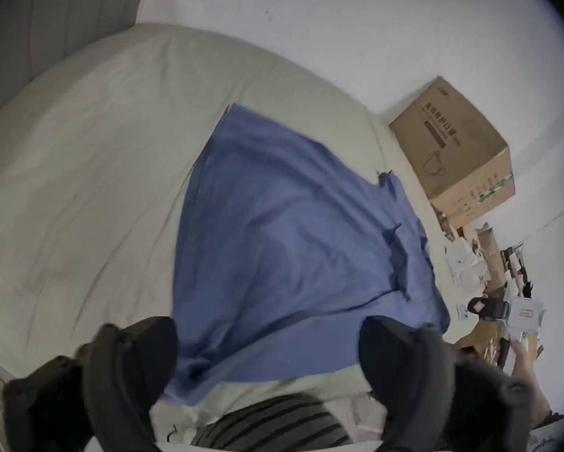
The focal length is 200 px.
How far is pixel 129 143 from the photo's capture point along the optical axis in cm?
22.1

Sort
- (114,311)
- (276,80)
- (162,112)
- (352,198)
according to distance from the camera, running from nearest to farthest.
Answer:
(114,311) < (162,112) < (352,198) < (276,80)

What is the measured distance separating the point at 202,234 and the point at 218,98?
0.309m

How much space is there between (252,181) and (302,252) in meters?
0.124

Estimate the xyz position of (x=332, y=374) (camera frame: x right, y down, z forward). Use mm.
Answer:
(73, 202, 227)

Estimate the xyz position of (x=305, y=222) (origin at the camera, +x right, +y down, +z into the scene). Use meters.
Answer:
(0.036, -0.006, 0.306)

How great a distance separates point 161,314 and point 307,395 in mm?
202

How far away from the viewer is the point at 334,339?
247mm

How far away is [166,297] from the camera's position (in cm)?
17.7

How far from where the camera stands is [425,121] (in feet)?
2.779

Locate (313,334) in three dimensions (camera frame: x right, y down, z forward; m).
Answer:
(0.042, 0.139, 0.236)

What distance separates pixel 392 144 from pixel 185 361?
108.3 centimetres

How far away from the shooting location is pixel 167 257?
7.68 inches

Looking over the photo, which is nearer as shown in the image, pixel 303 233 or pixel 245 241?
pixel 245 241

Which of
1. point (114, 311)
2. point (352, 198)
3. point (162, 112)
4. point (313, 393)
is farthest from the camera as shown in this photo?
point (352, 198)

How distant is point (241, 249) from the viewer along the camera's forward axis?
0.780ft

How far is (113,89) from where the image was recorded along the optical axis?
240 mm

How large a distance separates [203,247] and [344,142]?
489 millimetres

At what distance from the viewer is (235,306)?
20.6cm

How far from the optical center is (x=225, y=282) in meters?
0.213

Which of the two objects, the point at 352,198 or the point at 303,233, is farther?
the point at 352,198

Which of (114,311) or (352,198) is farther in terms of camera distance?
(352,198)

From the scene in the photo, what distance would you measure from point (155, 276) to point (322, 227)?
0.804 ft
